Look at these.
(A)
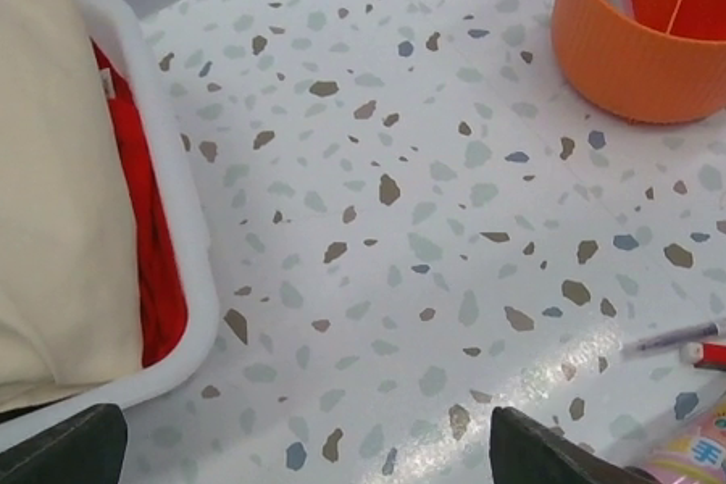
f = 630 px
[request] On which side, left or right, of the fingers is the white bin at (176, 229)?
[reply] left
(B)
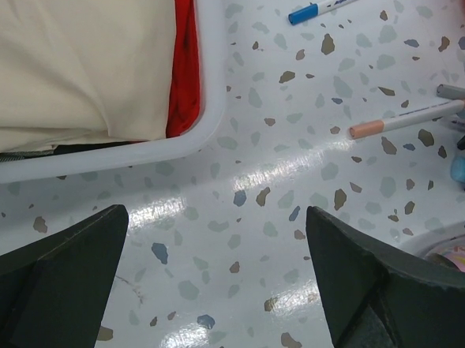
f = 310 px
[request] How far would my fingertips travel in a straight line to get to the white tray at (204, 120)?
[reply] around 7.5 cm
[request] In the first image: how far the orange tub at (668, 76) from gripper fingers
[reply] around 34.6 cm
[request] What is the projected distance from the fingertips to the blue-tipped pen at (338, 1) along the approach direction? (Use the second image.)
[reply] around 26.7 cm
